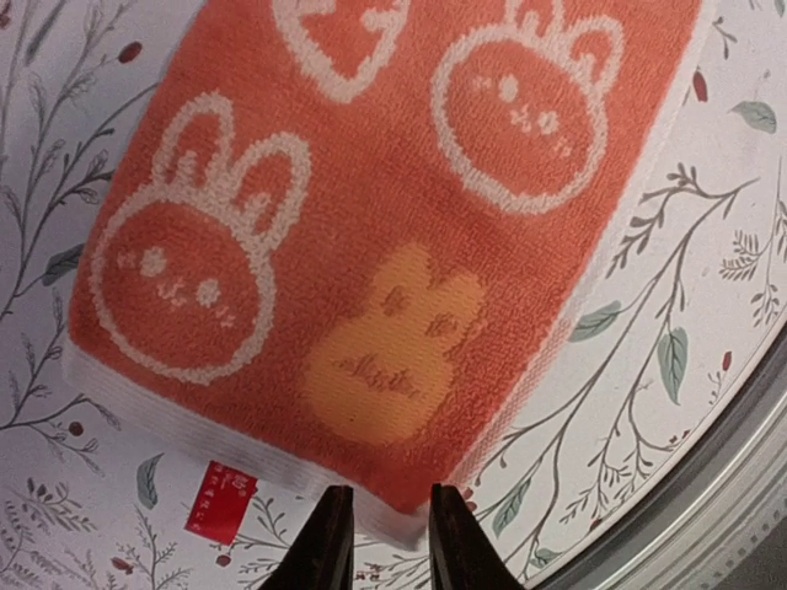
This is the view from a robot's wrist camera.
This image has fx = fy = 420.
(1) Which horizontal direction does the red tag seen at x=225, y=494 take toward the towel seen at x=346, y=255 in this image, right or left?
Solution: right
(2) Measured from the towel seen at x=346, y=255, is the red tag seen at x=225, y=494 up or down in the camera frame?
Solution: down
